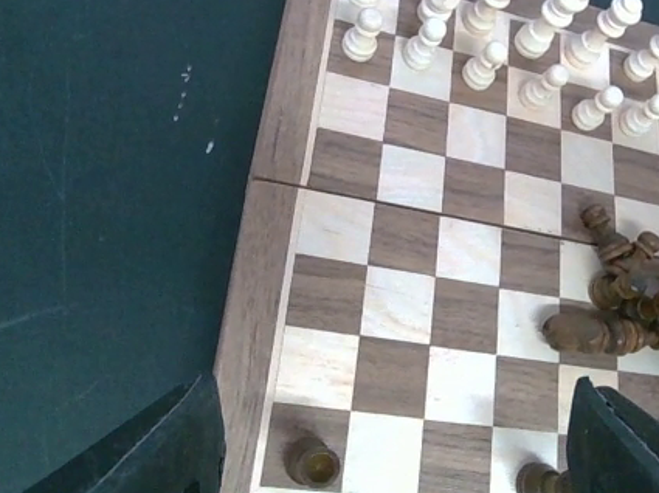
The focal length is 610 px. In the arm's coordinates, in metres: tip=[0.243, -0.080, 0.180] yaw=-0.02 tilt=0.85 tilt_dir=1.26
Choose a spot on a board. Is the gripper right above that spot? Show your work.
Board: at (411, 245)
Going straight down, the gripper lands at: (279, 425)
Error right in the picture ≈ 0.052 m
Error up in the picture ≈ 0.075 m
Picture right, in the arm's axes = (cos(yaw), sin(yaw)) = (cos(-0.02), sin(-0.02)) = (1.000, -0.020)
Picture up, in the arm's axes = (-sin(yaw), cos(yaw)) = (0.020, 1.000)
Move = error right × picture right + error up × picture up = 0.052 × (1.000, -0.020) + 0.075 × (0.020, 1.000) = (0.053, 0.074) m
Target = tip + move = (0.243, -0.080) + (0.053, 0.074) = (0.296, -0.006) m
Distance to move = √(0.053² + 0.074²) = 0.091 m
Lined up (within 0.02 m)? 0.091 ≥ 0.02, so no
